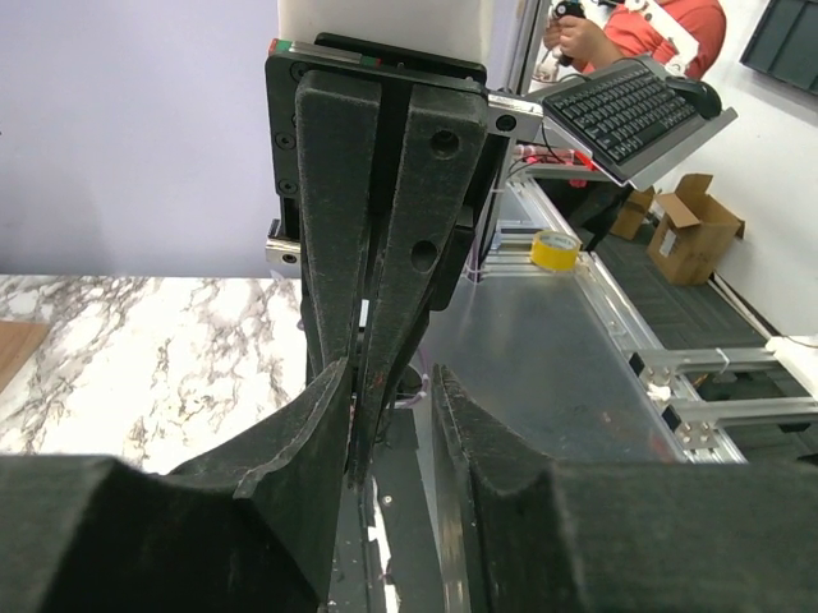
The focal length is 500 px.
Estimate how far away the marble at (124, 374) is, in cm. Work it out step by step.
Actual size: about 37.9 cm
Opposite edges: (18, 373), (303, 376)
Size in pixels = sqrt((303 - 18)^2 + (376 - 373)^2) = 285 px
Distance = focal length * actual size / size in pixels = 500 * 37.9 / 285 = 66.5 cm
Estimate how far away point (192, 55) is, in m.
0.68
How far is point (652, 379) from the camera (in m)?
0.80
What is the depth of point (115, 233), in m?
0.83
